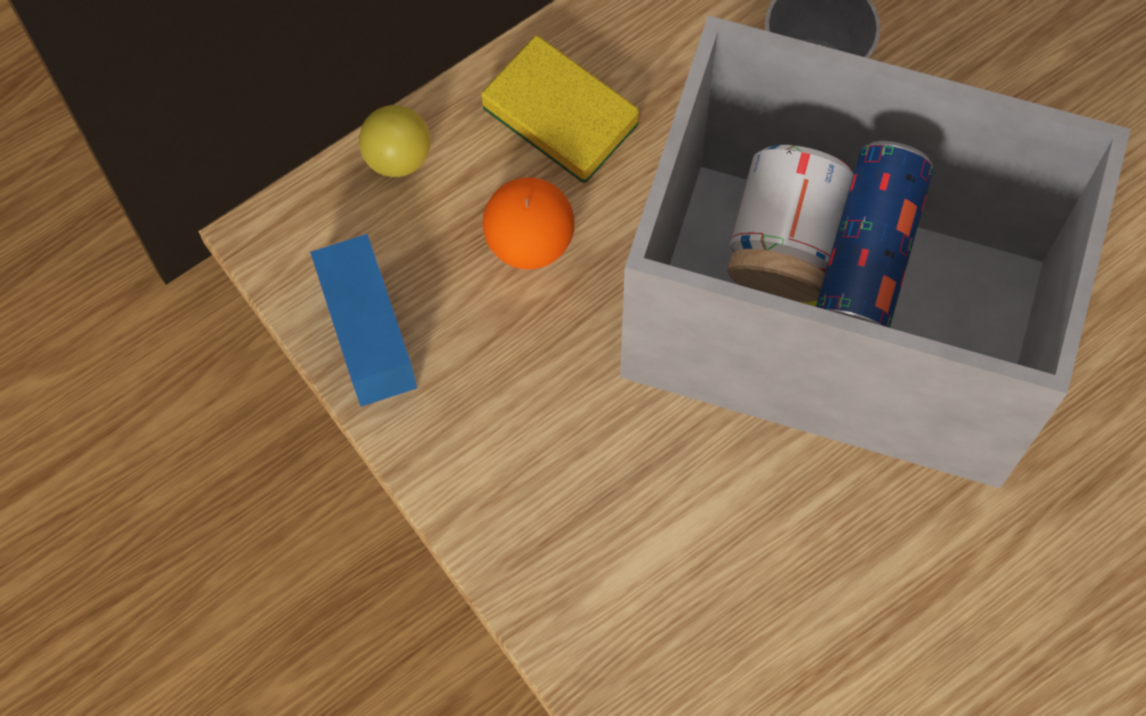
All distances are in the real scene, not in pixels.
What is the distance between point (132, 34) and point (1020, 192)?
0.855 m

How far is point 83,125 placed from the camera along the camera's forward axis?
1.881 m

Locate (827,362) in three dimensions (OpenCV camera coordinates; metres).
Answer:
(0.176, 0.003, 1.333)

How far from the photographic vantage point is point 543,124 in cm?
153.9

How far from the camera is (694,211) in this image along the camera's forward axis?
153.8 centimetres

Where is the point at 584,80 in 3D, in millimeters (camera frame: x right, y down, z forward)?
(9, -223, 1553)

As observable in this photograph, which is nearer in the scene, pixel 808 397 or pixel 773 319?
pixel 773 319

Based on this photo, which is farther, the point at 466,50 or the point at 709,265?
the point at 466,50

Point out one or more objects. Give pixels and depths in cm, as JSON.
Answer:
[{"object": "jar", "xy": [789, 221], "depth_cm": 134.6}, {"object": "can", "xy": [876, 233], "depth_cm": 132.5}]

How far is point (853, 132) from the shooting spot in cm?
142.2

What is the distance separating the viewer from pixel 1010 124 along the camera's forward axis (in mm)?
1342

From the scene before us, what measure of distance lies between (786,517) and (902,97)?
0.327 metres

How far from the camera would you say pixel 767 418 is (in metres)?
1.475

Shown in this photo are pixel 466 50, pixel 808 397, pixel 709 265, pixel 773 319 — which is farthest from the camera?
pixel 466 50

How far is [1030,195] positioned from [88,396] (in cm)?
120.1

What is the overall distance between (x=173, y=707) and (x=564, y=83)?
2.987ft

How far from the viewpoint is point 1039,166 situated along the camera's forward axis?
4.541ft

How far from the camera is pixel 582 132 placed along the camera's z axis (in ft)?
5.042
